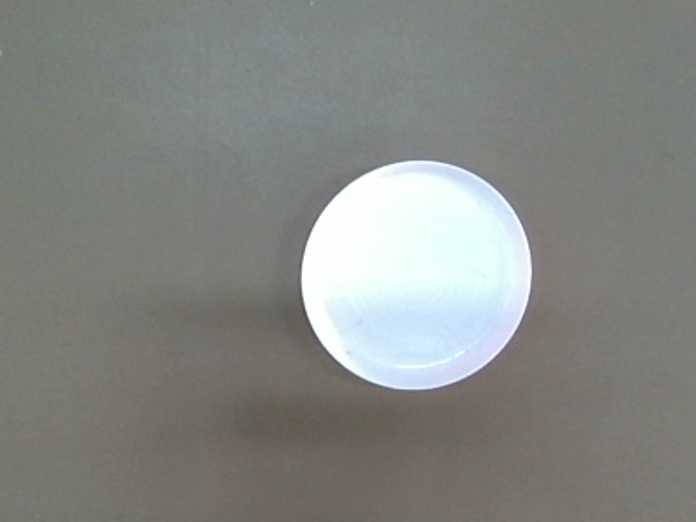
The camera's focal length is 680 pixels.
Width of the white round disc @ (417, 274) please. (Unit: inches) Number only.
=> 7.3
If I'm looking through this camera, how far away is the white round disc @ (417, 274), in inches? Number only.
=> 21.9
